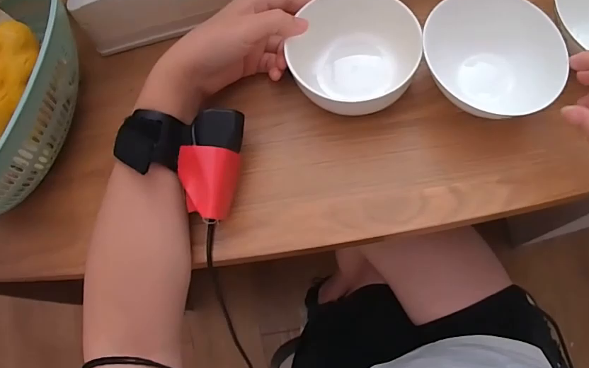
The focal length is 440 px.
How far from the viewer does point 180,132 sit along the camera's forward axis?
1.004 ft

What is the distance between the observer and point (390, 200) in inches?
12.56

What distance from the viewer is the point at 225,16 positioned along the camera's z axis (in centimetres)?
30.7

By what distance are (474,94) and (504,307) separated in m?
0.708

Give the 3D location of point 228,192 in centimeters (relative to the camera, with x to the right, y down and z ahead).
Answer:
(-4.9, 0.7, 31.7)

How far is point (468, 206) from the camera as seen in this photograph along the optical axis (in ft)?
1.007

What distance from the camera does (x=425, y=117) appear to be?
1.079 feet

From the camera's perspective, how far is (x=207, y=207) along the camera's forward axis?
0.980 ft

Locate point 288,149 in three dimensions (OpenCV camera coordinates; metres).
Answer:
(-0.005, -0.027, 0.345)

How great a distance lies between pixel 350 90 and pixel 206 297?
3.240 ft

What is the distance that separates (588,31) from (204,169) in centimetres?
35.0

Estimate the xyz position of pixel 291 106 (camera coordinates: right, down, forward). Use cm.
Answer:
(-0.3, -6.2, 35.2)

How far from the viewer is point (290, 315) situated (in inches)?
43.63

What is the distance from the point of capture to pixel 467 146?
31.9 cm

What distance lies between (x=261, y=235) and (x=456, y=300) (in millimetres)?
288

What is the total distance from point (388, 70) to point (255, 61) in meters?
0.110

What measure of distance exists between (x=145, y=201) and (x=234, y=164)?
0.233 ft

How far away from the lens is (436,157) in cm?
32.4
